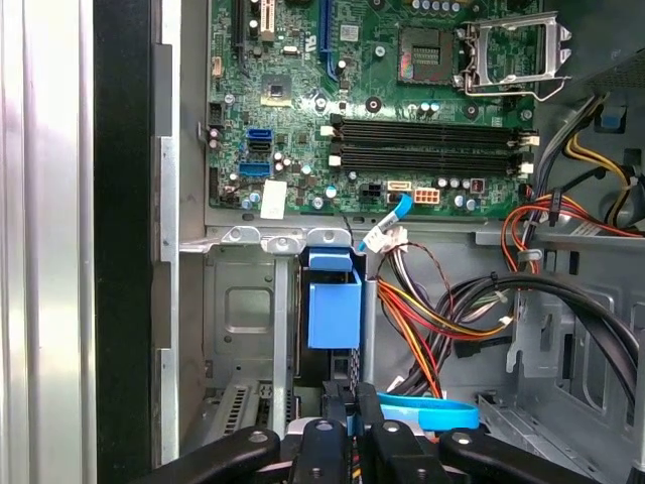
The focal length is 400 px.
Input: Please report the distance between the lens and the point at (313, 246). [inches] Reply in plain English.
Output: The distance between the lens and the point at (313, 246) is 6 in.
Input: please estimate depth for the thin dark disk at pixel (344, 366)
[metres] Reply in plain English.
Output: The thin dark disk at pixel (344, 366) sits 0.17 m from the camera.
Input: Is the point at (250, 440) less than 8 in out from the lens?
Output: yes
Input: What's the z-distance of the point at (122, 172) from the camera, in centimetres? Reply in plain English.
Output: The camera is separated from the point at (122, 172) by 13 cm.
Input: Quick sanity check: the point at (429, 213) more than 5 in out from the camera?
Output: yes
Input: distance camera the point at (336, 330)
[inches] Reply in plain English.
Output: The estimated depth of the point at (336, 330) from the camera is 6 in.
